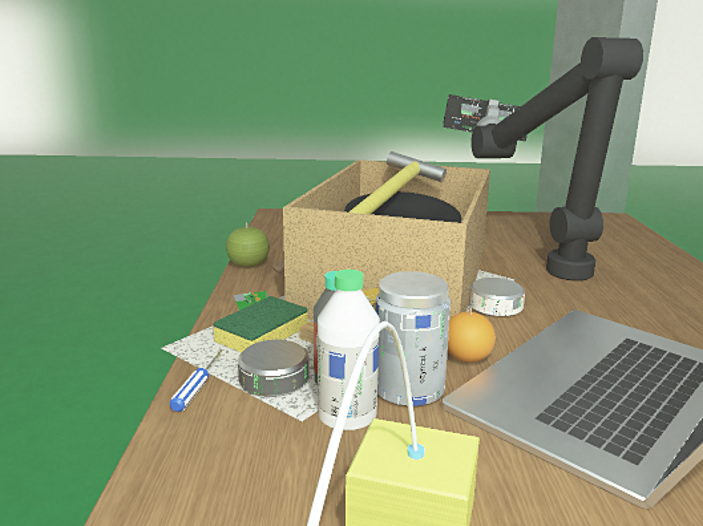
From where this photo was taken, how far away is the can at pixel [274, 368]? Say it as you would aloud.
Twenty-eight inches
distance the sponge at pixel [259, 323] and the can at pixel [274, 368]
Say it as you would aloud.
Five inches
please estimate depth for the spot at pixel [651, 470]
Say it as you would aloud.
Twenty-three inches
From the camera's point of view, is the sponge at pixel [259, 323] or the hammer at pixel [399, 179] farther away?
The hammer
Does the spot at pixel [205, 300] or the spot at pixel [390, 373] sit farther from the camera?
The spot at pixel [205, 300]
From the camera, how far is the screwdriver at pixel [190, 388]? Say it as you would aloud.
Twenty-eight inches
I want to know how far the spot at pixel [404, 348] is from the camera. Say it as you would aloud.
Twenty-seven inches
